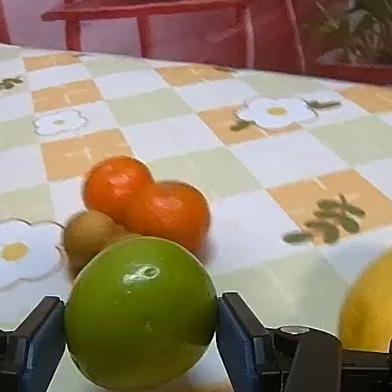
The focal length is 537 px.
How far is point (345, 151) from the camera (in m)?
0.304
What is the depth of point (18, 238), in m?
0.272
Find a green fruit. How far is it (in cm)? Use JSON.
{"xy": [141, 315], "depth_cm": 12.7}
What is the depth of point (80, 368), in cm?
13.5
